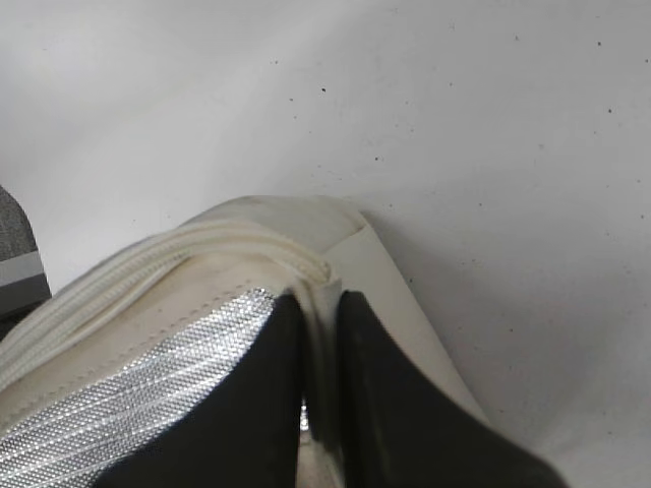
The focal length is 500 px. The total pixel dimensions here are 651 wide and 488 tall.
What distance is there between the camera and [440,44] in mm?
237

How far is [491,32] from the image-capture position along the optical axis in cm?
23.0

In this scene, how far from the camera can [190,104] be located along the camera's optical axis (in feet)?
0.91

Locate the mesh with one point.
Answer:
(143,398)

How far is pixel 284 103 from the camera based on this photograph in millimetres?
262

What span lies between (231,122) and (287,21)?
0.196 ft

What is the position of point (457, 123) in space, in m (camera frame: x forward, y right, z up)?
(0.235, 0.061, 0.048)

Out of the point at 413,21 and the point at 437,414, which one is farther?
the point at 413,21

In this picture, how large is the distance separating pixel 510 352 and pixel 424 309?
4.2 centimetres

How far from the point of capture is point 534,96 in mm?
225

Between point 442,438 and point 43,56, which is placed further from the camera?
point 43,56

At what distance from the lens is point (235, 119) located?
27.1 centimetres

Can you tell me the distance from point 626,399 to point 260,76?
0.23 m

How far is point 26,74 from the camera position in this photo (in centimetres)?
31.5

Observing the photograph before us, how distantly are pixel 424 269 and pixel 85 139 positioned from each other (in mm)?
214

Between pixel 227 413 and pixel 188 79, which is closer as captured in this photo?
pixel 227 413

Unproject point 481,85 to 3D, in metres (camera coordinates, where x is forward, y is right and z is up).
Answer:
(0.232, 0.071, 0.065)

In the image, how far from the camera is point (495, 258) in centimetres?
23.1
